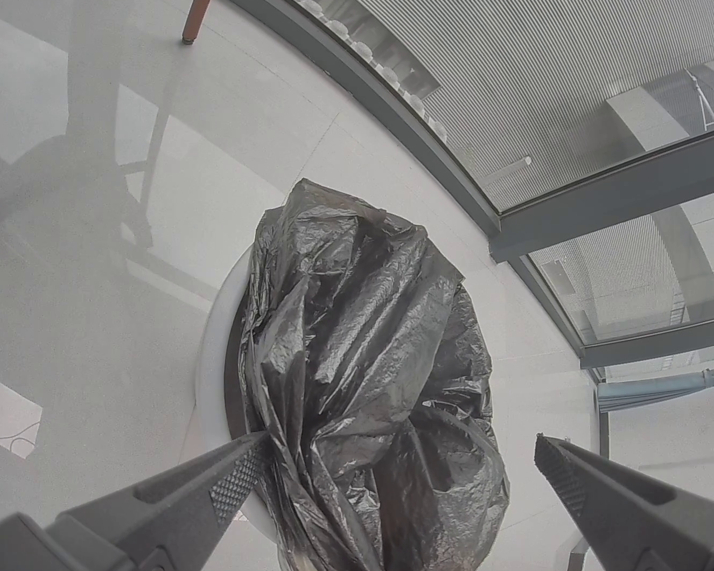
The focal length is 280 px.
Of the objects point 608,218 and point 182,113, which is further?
point 608,218

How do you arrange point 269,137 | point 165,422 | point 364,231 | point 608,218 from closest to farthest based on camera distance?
point 364,231 → point 165,422 → point 269,137 → point 608,218

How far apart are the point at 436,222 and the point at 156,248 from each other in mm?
622

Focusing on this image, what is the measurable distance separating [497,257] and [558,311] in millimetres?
704

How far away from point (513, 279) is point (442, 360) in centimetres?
93.8

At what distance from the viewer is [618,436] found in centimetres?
169.7

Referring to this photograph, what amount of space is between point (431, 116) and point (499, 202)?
1.278 ft

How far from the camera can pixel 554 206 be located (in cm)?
75.4

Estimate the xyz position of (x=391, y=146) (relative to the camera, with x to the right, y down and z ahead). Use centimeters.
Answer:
(8.2, -35.6, 67.4)

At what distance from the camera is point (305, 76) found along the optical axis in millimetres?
541

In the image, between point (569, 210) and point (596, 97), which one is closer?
point (596, 97)

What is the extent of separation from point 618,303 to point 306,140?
5.359 ft

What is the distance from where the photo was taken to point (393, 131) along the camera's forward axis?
0.67m

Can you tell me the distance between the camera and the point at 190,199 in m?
0.34

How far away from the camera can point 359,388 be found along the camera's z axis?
3.29 inches

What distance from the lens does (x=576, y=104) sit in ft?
1.73

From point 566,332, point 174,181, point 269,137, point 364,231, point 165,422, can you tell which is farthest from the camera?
point 566,332

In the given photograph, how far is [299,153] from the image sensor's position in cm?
47.8

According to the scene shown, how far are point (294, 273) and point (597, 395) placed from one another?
2.98m

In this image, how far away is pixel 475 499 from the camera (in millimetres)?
107

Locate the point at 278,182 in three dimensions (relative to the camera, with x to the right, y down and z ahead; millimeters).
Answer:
(-127, -164, 435)

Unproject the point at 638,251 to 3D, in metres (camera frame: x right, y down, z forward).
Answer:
(1.147, -0.161, 0.804)

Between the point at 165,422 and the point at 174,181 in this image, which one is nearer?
the point at 165,422
